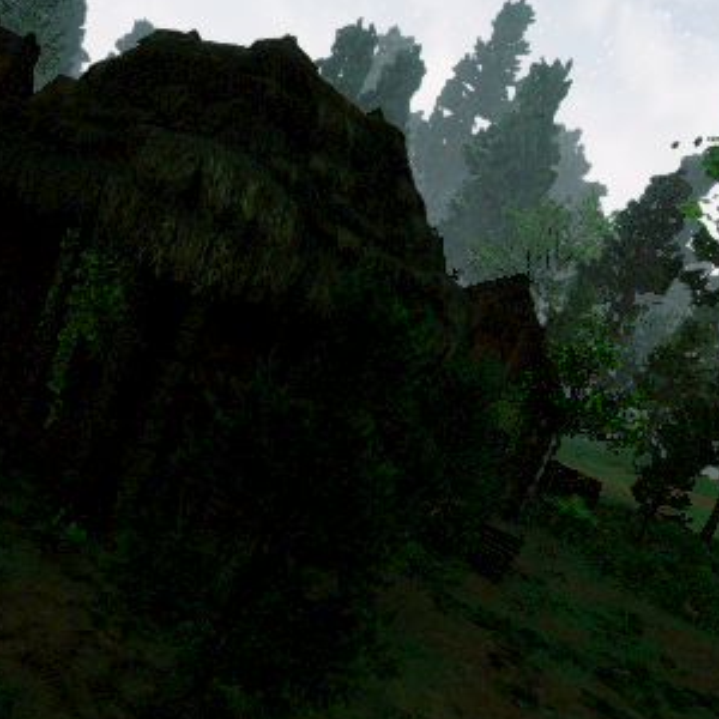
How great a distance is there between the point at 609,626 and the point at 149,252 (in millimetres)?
11536

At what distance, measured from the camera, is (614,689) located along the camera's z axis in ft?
40.0

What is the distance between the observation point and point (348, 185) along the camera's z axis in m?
11.1

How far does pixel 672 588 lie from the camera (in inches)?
800

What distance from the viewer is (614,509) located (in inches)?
1340

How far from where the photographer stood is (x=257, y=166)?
908 centimetres

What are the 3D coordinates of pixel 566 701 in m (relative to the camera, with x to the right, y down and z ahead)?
(2.80, 4.77, 10.70)

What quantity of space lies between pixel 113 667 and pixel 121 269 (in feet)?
16.6

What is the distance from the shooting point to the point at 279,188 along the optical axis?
9.20 m

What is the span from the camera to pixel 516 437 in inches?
701

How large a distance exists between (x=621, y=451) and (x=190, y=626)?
211ft

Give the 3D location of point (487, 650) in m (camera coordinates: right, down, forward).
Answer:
(1.82, 4.32, 11.29)

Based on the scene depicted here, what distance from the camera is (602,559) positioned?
20593 millimetres

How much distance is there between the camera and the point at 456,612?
12281mm

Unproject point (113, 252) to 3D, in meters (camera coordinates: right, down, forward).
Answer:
(-3.13, -1.32, 9.46)
